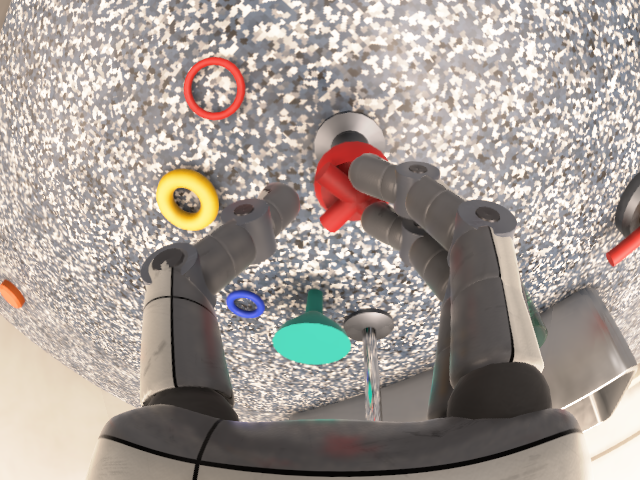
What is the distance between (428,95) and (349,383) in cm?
42.3

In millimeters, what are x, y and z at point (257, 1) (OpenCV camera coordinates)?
(-41, -156, 151)

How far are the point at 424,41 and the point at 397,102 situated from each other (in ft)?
0.161

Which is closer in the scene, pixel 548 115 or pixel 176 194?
pixel 548 115

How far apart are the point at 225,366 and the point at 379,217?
0.084m

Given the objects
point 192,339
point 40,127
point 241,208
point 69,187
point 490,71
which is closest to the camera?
point 192,339

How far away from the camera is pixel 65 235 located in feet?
0.929

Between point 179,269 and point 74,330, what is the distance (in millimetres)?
591

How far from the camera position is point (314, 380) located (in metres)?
0.443

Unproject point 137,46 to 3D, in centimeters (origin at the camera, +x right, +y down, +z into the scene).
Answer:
(-13.8, -14.6, 16.4)

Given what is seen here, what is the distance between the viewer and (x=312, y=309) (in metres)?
0.286

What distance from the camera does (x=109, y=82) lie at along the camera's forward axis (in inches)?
7.08

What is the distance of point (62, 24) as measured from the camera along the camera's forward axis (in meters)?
0.140

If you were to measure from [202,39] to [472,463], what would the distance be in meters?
0.239

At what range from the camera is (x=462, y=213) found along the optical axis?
0.242ft

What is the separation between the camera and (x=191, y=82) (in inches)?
7.19

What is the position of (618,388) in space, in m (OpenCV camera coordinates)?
(0.493, 0.245, 0.275)

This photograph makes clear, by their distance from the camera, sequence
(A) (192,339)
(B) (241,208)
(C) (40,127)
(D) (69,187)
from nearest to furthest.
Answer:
1. (A) (192,339)
2. (B) (241,208)
3. (C) (40,127)
4. (D) (69,187)

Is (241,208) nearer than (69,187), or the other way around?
(241,208)

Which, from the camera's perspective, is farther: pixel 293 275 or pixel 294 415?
pixel 294 415

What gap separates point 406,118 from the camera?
7.81 inches

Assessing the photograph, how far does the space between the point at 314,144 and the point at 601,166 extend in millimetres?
281

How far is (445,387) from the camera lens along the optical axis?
61 mm
